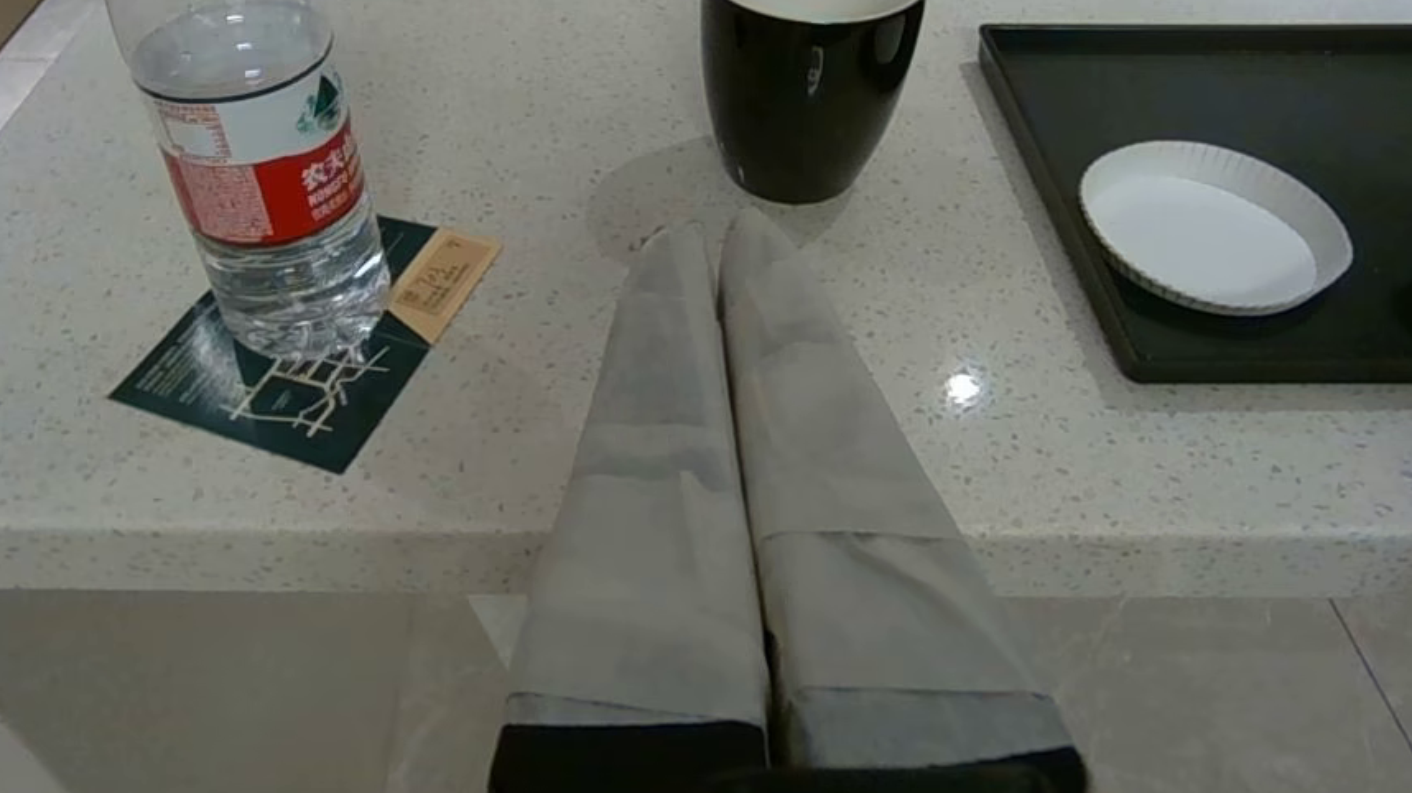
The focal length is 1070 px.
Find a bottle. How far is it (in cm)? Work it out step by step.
Position in the image: (244, 69)
Edges: (134, 83), (330, 26)
Apparent span = sqrt((330 - 134)^2 + (83 - 26)^2) = 204 px
Actual span ≈ 6.1 cm
Depth = focal length * actual span / apparent span = 1070 * 6.1 / 204 = 32.0 cm
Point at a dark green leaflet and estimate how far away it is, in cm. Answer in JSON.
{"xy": [285, 392], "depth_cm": 39.7}
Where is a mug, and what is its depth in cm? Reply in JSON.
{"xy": [812, 61], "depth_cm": 41.6}
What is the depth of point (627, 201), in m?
0.485
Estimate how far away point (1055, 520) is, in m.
0.356
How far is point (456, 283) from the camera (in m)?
0.441
